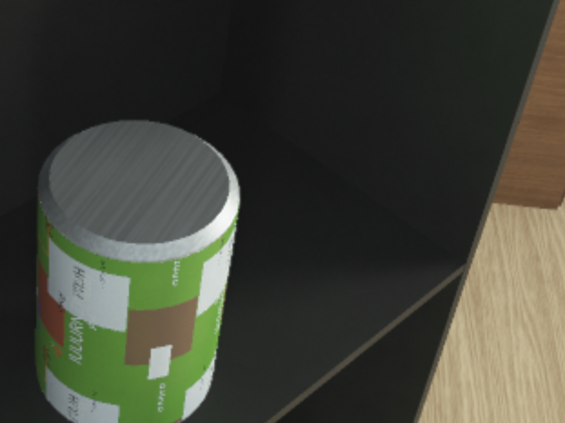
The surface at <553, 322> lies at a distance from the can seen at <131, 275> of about 156 cm.
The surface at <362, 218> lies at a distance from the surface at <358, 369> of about 12 cm.
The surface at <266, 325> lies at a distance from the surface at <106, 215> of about 14 cm.
